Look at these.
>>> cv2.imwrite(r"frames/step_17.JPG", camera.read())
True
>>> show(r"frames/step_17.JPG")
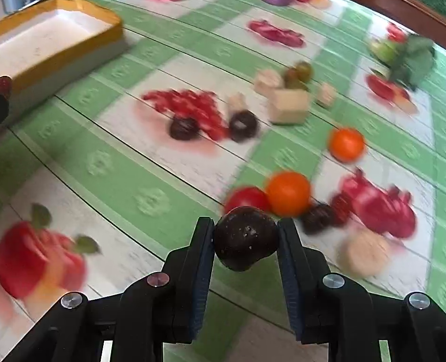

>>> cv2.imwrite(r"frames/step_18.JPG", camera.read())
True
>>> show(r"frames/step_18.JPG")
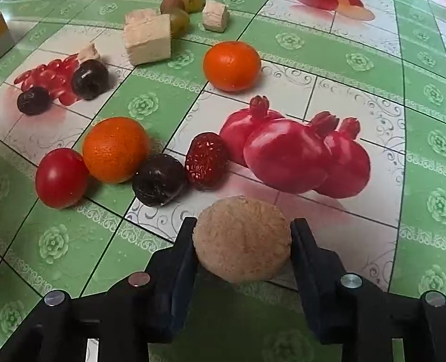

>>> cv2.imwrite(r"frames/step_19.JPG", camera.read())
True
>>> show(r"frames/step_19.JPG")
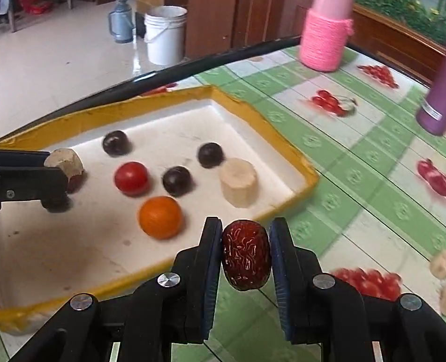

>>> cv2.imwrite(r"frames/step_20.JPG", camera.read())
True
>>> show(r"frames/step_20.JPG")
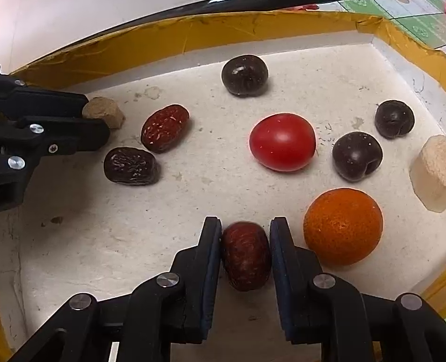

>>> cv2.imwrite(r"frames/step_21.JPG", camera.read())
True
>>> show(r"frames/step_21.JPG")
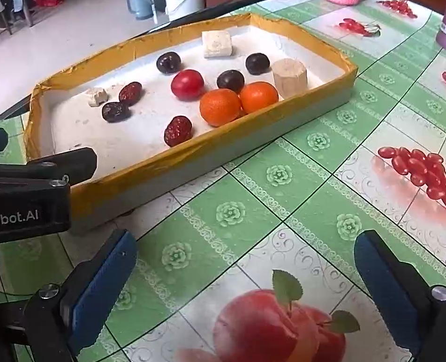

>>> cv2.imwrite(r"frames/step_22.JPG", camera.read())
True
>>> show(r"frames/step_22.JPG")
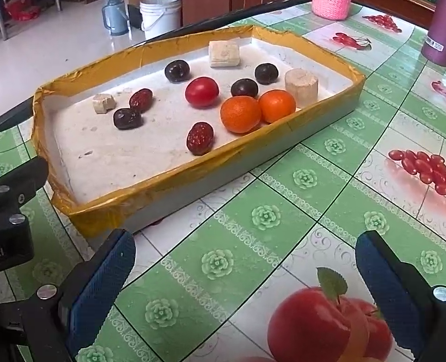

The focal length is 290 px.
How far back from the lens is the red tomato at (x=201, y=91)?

26.3cm.

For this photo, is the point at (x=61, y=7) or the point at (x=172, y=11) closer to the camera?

The point at (x=172, y=11).

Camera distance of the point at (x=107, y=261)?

8.9cm.

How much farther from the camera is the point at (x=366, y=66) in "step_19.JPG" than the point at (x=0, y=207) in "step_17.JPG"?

31.8cm.

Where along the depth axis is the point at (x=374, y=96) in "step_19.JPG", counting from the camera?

42.4cm.

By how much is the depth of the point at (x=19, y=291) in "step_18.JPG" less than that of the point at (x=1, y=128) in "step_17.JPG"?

9.5cm.

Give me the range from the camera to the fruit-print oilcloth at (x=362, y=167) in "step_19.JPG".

30.9cm.

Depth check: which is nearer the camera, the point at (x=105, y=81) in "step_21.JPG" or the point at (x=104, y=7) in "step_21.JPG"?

The point at (x=105, y=81) in "step_21.JPG".

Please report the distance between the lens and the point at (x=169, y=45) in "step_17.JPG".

31.5cm.

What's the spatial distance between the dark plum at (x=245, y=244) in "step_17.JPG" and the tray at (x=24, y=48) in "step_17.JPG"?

37.5cm.

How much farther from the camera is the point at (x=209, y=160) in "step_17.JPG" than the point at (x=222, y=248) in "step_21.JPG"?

4.4cm.

